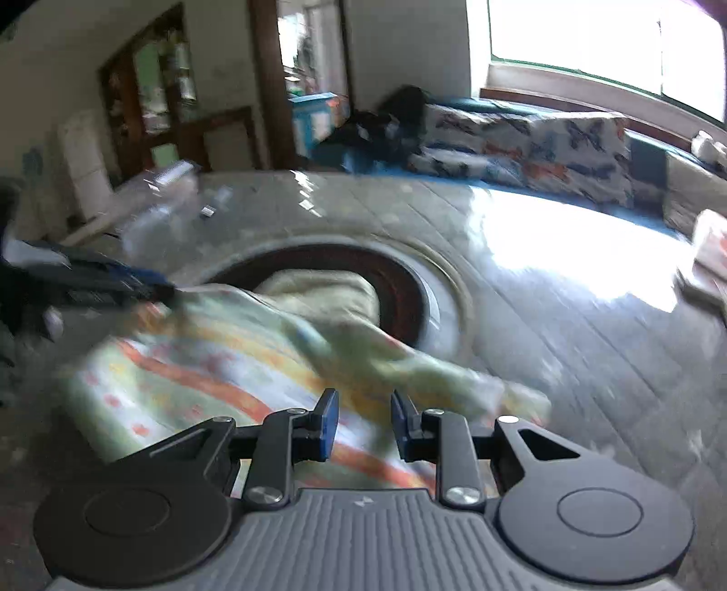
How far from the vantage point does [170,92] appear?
273.1 centimetres

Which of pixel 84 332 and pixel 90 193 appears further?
pixel 90 193

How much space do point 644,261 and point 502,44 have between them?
104.09 inches

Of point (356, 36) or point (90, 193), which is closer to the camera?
point (356, 36)

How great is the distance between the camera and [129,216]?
46.9 cm

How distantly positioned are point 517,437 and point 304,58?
4823 millimetres

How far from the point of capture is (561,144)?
4.400 feet

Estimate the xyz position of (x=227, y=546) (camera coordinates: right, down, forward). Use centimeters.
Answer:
(-2.3, 3.8, 4.4)

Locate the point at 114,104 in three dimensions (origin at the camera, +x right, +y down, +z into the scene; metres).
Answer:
(-3.924, -3.356, 3.360)

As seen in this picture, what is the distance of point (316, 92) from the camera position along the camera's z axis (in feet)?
12.388

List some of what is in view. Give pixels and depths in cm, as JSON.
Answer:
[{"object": "garment", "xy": [218, 364], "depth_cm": 20.0}]

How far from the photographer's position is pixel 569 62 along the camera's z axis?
5.337ft

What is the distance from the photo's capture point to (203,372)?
197 millimetres

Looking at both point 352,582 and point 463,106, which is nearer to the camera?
point 352,582

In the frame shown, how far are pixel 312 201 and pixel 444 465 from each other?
463 mm

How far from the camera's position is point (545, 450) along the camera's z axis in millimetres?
74

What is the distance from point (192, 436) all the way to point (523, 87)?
2.751m

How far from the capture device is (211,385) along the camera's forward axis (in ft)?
0.617
